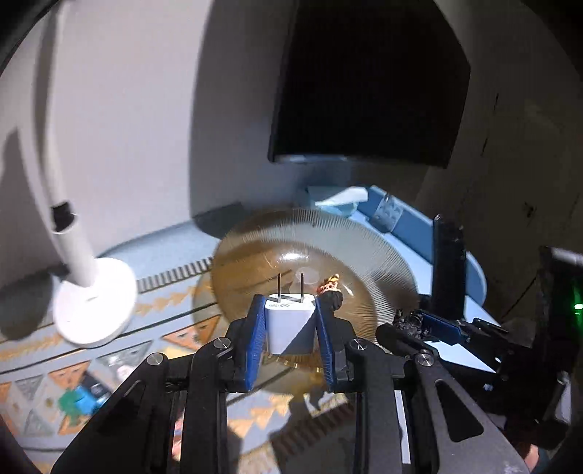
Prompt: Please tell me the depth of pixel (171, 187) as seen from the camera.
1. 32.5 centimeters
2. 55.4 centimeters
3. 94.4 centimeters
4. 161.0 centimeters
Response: 1

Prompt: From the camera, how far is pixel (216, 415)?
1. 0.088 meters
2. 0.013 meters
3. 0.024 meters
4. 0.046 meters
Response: 4

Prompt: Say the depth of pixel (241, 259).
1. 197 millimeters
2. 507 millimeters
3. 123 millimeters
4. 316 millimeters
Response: 4

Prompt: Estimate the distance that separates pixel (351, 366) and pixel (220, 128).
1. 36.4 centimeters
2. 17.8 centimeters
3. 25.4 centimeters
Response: 1

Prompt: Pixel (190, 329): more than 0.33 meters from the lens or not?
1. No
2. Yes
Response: 1

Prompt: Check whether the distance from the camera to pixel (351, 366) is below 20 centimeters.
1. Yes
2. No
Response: 1

